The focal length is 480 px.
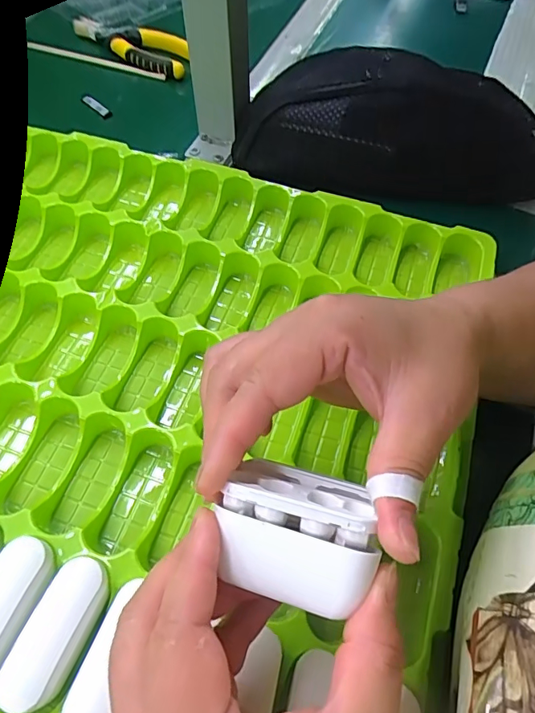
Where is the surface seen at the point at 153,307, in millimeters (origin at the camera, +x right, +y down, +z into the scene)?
(-80, -34, 332)

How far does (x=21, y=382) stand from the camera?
300 millimetres

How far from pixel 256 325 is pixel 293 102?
185mm

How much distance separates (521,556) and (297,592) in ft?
0.312

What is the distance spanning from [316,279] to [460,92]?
18.6cm

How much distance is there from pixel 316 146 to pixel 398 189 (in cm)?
8.2

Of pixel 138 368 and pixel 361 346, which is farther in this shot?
pixel 138 368

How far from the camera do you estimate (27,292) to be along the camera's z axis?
1.124 feet

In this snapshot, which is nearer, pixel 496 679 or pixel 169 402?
pixel 496 679

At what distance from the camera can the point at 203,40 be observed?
15.22 inches

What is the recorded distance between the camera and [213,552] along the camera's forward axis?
174mm

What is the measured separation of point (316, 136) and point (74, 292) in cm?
23.0

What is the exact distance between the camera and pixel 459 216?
0.434 m

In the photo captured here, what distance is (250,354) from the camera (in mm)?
201

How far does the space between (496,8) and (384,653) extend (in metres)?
0.766

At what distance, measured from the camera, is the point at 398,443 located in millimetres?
181

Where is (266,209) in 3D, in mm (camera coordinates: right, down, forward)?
(-1, -128, 413)

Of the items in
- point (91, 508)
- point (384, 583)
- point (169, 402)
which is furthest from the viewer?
point (169, 402)

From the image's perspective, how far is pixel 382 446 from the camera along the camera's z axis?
0.601 ft

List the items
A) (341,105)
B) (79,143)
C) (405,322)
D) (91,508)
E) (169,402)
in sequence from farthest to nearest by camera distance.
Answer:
(79,143), (341,105), (169,402), (91,508), (405,322)

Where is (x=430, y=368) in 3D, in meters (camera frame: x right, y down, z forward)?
(0.065, 0.005, 0.189)

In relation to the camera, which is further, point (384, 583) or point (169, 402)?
point (169, 402)

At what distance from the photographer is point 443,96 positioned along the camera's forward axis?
36.2 cm
